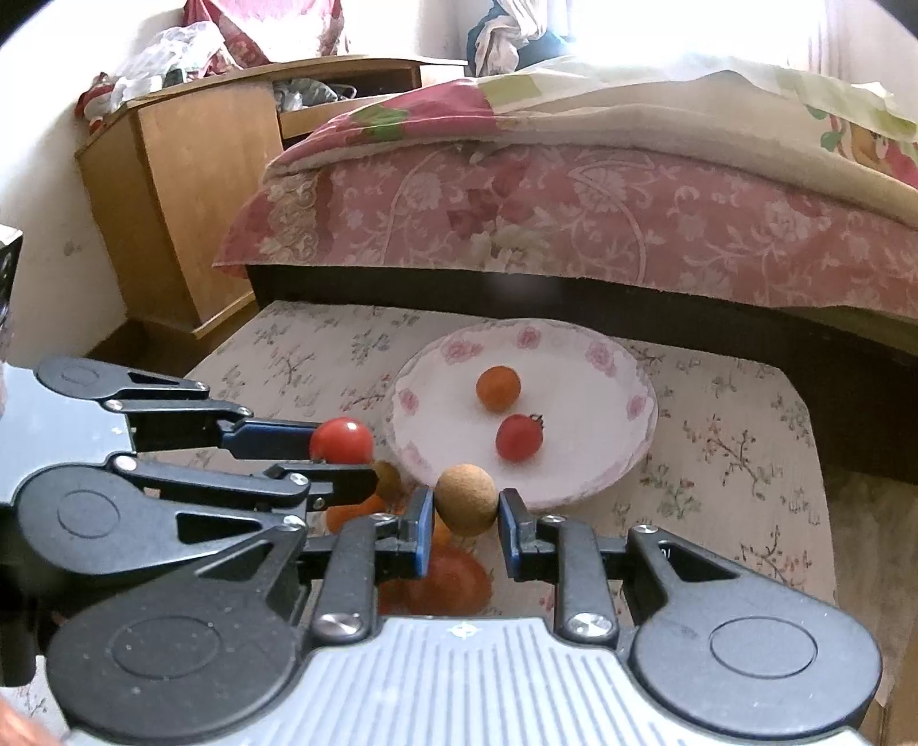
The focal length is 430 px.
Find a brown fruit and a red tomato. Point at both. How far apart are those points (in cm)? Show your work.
Brown fruit: at (498, 387), depth ≈ 29.9 cm
Red tomato: at (342, 439), depth ≈ 18.0 cm
Gap in the image plane ≈ 8.1 cm
Depth gap = 29.9 - 18.0 = 11.9 cm
Distance = √(gap in the image plane² + depth gap²) = √(8.1² + 11.9²) = 14.4 cm
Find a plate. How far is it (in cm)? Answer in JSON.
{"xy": [591, 392], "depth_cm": 30.6}
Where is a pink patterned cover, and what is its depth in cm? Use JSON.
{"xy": [661, 221], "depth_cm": 30.0}
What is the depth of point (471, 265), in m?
0.38
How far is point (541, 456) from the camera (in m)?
0.27
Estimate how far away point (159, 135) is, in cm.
53.7
